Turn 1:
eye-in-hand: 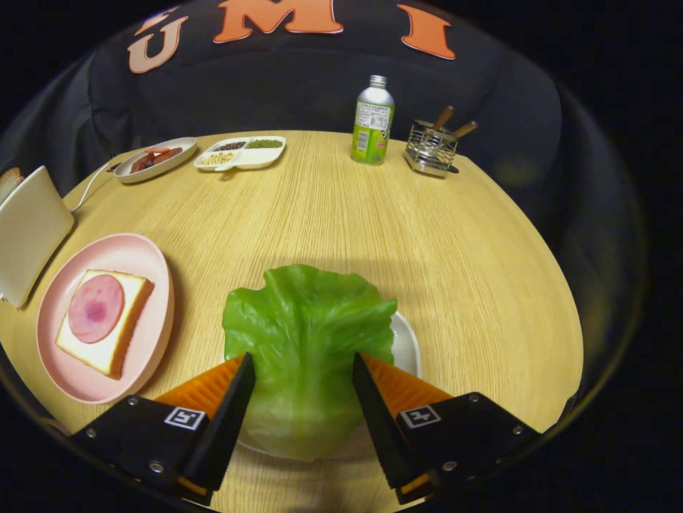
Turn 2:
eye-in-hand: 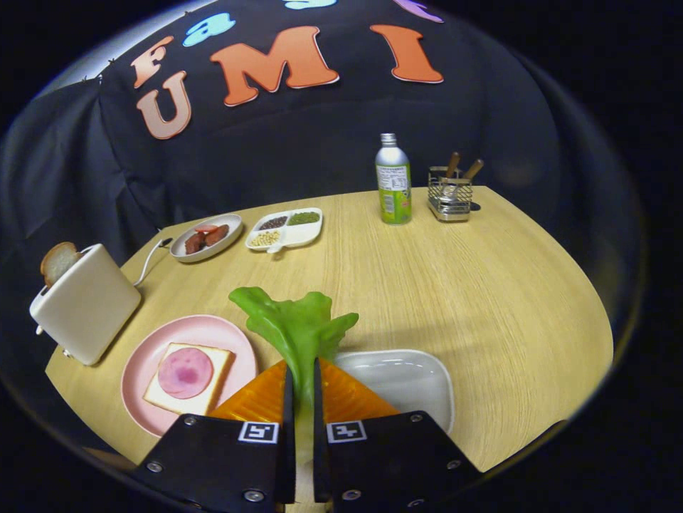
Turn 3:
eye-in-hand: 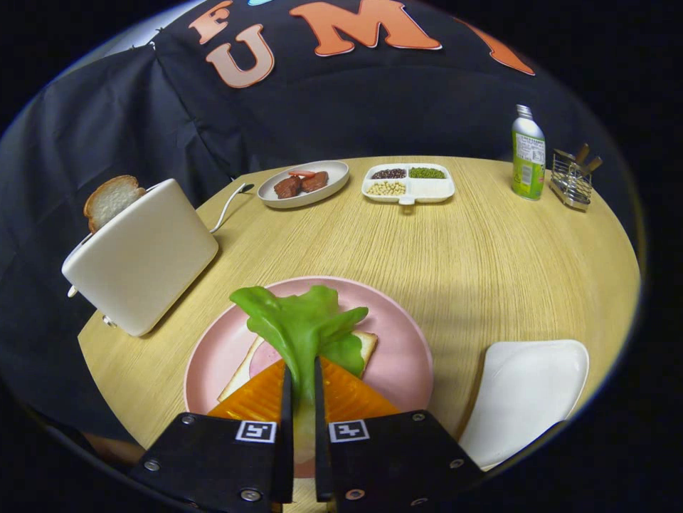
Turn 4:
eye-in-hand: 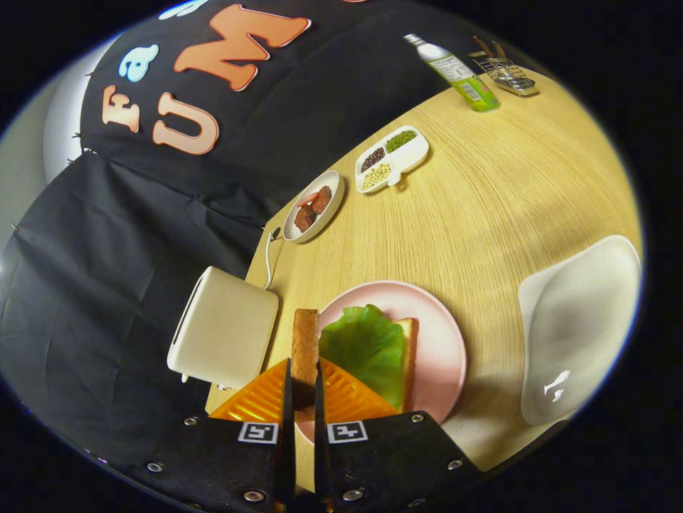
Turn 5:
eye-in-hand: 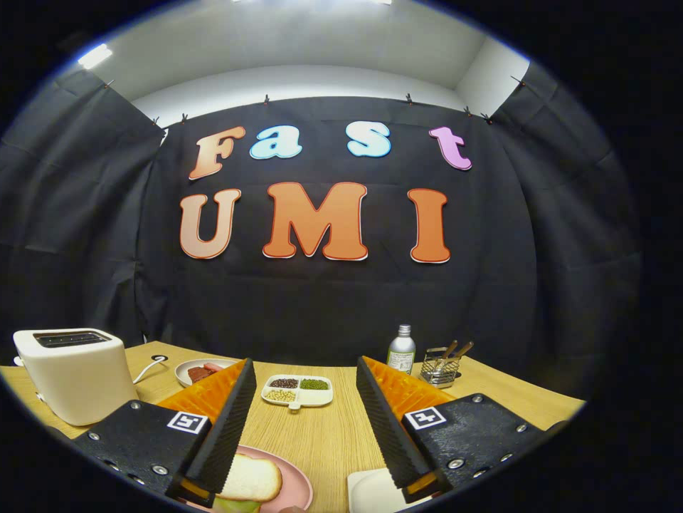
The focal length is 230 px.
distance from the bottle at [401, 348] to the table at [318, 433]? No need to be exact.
~26 centimeters
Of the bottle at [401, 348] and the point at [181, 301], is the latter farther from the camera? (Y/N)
Y
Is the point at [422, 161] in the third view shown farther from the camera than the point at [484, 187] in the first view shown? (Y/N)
Y
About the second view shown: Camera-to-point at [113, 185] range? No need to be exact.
~64 centimeters
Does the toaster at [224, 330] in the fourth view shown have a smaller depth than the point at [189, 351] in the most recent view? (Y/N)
Y
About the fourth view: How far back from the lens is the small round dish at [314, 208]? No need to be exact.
~50 centimeters
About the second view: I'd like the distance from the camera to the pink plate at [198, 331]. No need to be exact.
~25 centimeters
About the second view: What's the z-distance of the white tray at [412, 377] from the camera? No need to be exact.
~18 centimeters
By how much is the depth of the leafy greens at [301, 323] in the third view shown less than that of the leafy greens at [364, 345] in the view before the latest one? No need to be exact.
4 centimeters
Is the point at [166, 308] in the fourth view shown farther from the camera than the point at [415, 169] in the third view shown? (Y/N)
Y
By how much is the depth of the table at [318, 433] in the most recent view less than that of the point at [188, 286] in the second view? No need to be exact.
10 centimeters
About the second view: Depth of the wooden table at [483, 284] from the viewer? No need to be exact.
~28 centimeters
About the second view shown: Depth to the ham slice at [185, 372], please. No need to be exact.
~18 centimeters
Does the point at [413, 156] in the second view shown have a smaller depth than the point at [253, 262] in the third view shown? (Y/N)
N
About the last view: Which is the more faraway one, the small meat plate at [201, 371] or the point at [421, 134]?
the point at [421, 134]
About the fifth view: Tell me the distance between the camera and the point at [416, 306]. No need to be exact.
~77 centimeters
